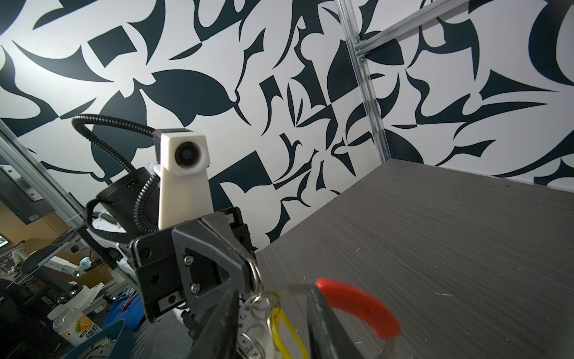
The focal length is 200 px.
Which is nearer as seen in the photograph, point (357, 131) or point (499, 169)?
point (499, 169)

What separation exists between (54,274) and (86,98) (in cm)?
89.6

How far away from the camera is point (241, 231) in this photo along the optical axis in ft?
0.693

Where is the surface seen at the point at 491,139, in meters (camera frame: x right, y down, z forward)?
(0.546, -0.101, 0.505)

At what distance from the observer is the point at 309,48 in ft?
2.242

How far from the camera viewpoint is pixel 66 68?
52.2 centimetres

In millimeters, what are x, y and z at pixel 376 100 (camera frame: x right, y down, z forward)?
(391, -290, 765)

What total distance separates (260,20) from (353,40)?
325 mm

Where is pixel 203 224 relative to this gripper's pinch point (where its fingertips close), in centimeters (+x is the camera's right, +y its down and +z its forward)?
(-5.7, -1.7, 7.1)

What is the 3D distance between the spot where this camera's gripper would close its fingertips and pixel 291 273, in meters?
0.513

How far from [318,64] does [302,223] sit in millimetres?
533

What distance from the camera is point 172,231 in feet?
0.523

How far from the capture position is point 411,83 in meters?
0.614

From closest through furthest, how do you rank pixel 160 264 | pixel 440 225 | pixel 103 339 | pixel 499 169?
pixel 160 264 → pixel 440 225 → pixel 499 169 → pixel 103 339

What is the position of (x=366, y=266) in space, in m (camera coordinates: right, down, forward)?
(0.221, 0.188, 0.477)

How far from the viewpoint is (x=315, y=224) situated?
0.695 m

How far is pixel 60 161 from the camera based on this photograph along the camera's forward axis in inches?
22.11

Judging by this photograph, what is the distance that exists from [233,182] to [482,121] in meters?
0.718

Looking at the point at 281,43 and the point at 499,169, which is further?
the point at 281,43

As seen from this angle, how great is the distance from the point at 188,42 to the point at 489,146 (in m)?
0.854

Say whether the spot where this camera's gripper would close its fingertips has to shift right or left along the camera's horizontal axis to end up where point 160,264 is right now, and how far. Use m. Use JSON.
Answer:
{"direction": "left", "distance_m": 0.088}

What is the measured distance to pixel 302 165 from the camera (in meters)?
0.778

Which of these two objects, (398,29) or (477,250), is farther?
(398,29)

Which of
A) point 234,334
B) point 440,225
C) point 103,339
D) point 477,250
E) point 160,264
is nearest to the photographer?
point 234,334

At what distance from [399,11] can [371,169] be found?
0.512 meters

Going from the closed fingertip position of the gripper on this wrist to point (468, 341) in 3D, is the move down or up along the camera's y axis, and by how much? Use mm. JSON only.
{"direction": "down", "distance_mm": 172}

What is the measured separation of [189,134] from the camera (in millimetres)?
169
